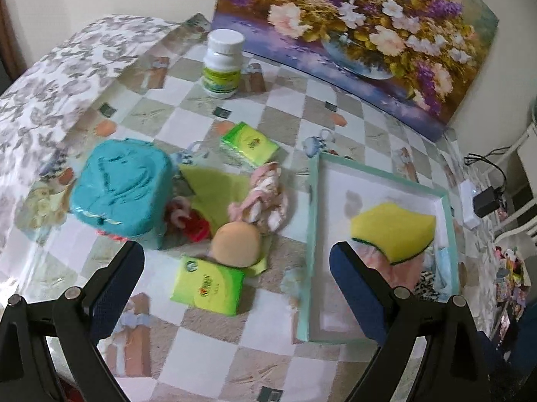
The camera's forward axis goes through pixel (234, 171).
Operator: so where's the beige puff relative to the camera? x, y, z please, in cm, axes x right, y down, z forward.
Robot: (0.1, 6.5, 22.3)
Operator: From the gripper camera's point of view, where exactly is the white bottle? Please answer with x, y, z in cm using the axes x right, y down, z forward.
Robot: (-1.8, -15.9, 30.4)
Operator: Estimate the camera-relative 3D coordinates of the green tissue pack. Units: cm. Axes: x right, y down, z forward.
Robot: (-2.6, 10.0, 20.4)
